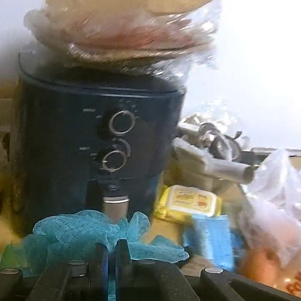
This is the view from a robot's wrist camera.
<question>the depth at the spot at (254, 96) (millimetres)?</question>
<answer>929 mm</answer>
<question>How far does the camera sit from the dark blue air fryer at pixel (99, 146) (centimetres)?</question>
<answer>36.3 cm</answer>
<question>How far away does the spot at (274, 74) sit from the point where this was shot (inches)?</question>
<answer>35.9 in</answer>
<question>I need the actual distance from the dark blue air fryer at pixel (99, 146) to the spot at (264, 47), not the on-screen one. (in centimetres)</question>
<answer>70.2 cm</answer>
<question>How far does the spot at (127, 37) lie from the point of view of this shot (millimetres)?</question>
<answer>283 mm</answer>
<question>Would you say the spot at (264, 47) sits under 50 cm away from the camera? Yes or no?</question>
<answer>no</answer>
